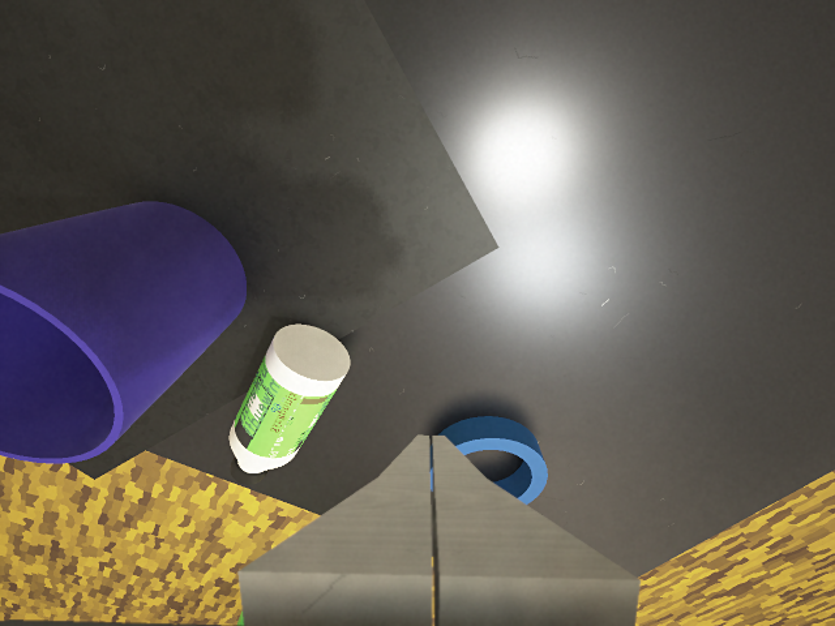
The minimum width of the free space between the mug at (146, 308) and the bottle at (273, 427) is 3.1 centimetres.
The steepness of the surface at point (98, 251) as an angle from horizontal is 90 deg.
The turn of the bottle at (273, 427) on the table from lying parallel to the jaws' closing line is 58 deg.
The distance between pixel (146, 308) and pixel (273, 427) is 11.2 centimetres.
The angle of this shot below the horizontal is 62 deg.
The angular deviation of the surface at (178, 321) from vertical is 0 deg.
